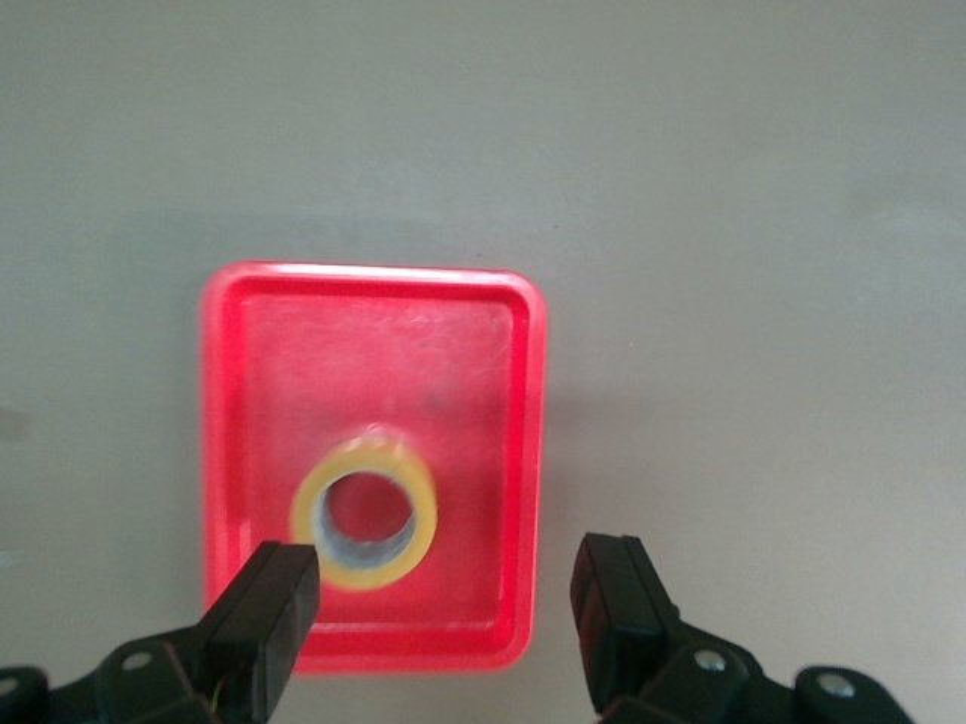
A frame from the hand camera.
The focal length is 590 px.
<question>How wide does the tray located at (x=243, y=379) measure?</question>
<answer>Roughly 26.6 centimetres.</answer>
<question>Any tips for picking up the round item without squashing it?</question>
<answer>Close the jaws gently across its outer edge and lift straight up, since the hollow ring could deform if squeezed hard.</answer>
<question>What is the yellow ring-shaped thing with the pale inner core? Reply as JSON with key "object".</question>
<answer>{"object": "roll of tape"}</answer>
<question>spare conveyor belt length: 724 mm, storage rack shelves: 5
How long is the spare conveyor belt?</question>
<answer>The spare conveyor belt is 724 mm long.</answer>
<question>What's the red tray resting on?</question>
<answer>a plain grey surface</answer>
